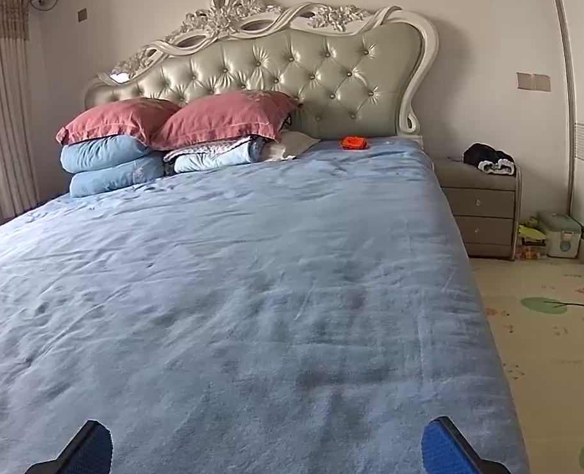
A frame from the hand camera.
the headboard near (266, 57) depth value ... 1941mm
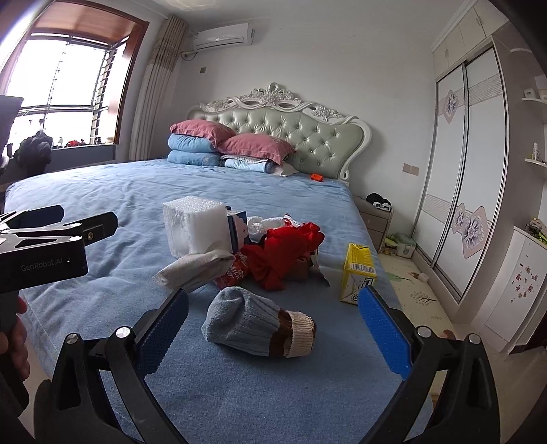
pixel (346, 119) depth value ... 1808mm
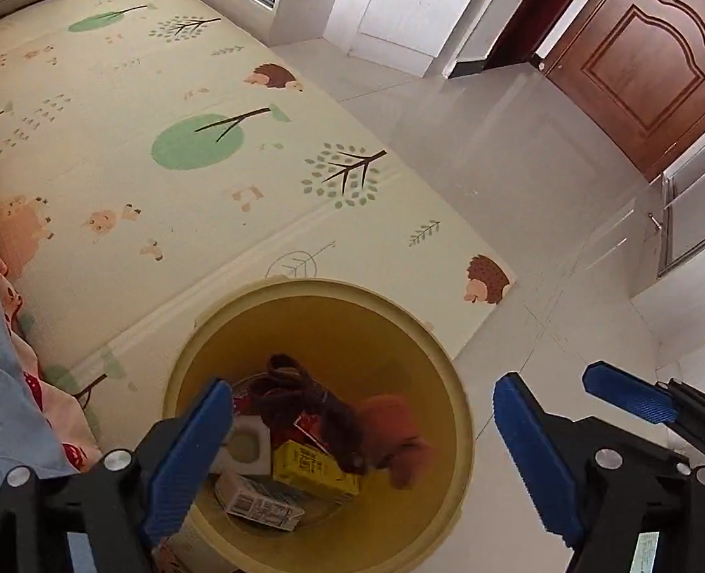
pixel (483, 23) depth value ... 1097mm
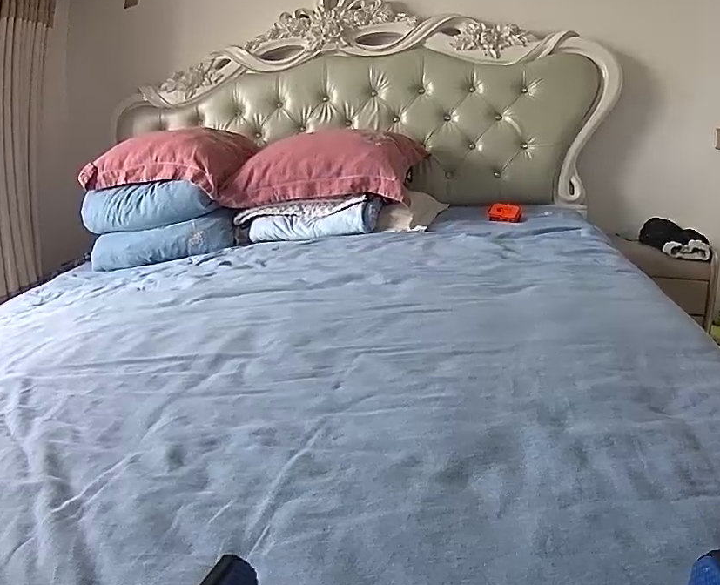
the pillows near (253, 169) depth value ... 1730mm
